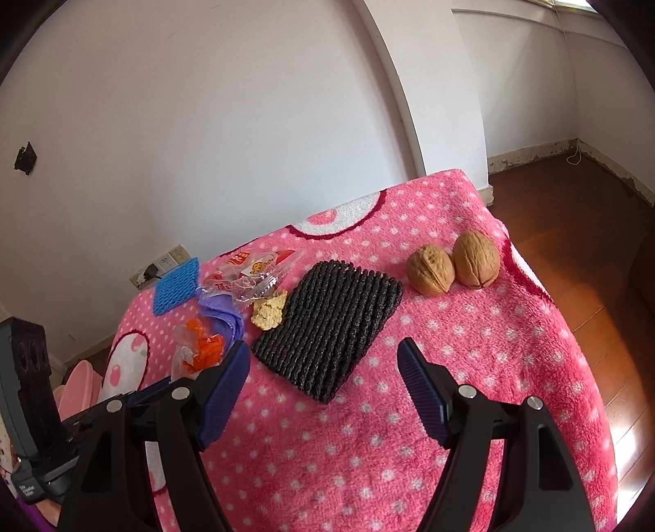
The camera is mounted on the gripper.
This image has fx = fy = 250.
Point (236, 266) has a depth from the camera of 8.9 inches.
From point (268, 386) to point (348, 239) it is 5.7 inches.
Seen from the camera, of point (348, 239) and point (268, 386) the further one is point (348, 239).
